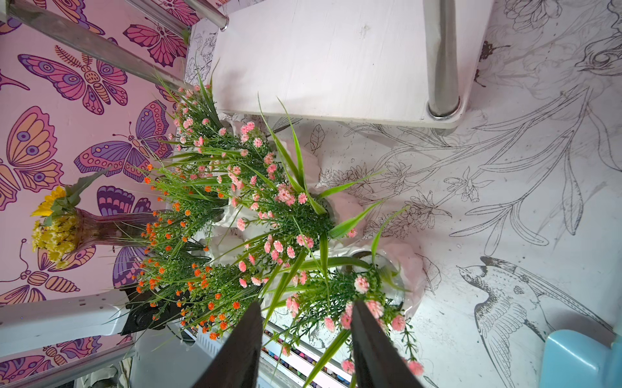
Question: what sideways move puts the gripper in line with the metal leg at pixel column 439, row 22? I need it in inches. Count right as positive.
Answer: 3.0

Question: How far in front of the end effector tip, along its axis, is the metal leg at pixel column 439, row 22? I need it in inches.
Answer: 3.6

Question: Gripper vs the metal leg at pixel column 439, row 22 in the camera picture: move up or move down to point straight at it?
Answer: up

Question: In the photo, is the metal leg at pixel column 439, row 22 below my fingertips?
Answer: no

